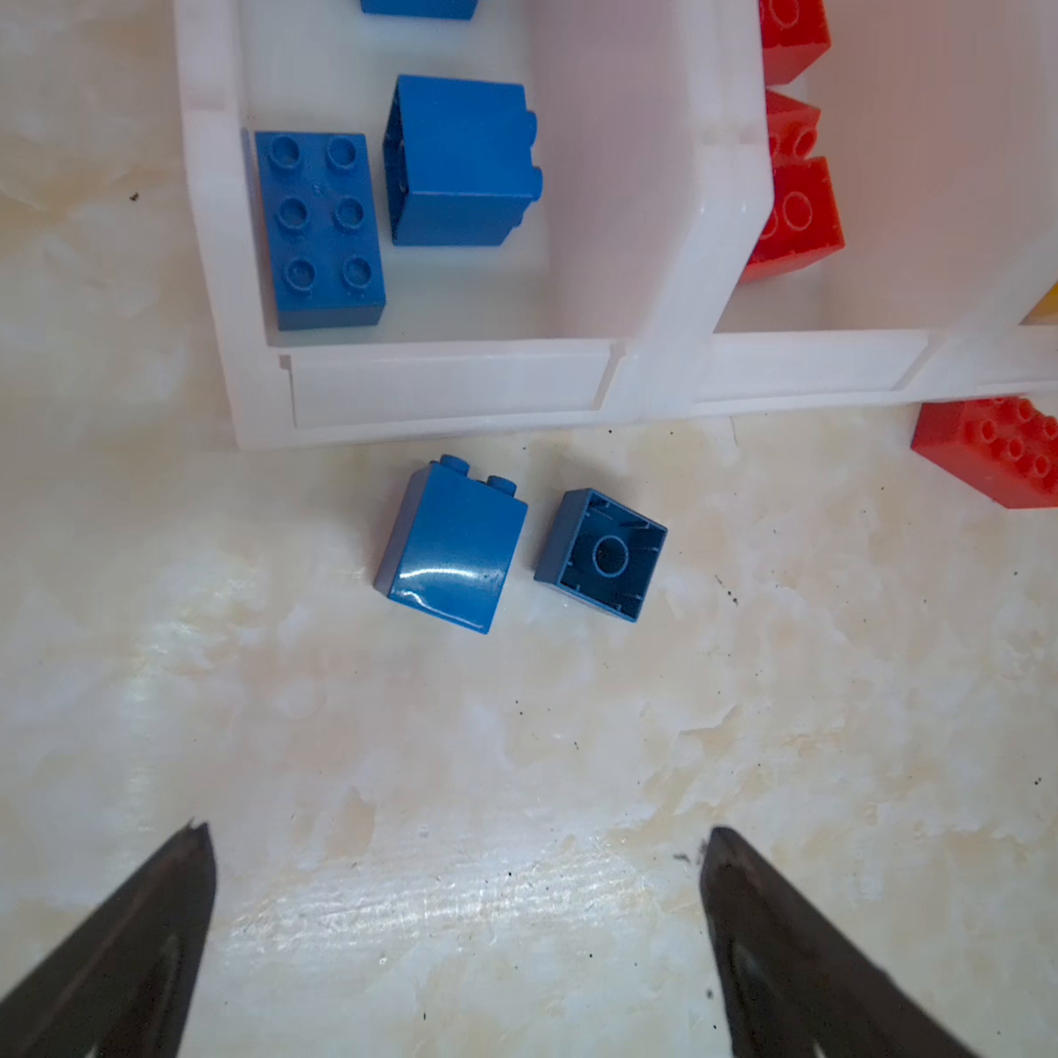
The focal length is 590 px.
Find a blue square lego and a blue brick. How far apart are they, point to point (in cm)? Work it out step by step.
Blue square lego: pixel (448, 556), depth ≈ 16.7 cm
Blue brick: pixel (465, 182), depth ≈ 16.7 cm
Gap in the image plane ≈ 9.9 cm
Depth gap = 16.7 − 16.7 = 0.0 cm
Total distance = √(gap in the image plane² + depth gap²) = √(9.9² + 0.0²) = 9.9 cm
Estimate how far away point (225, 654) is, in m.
0.18
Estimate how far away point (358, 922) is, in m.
0.19
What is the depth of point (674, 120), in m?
0.14
